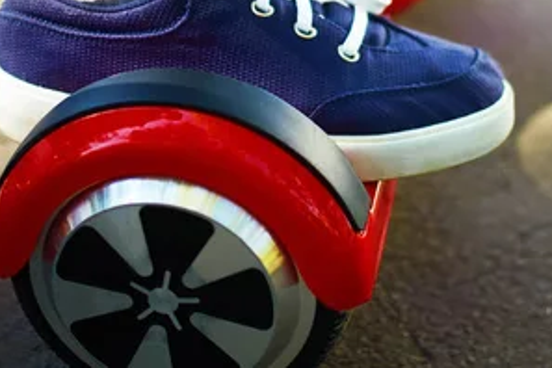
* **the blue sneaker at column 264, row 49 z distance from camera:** 92cm
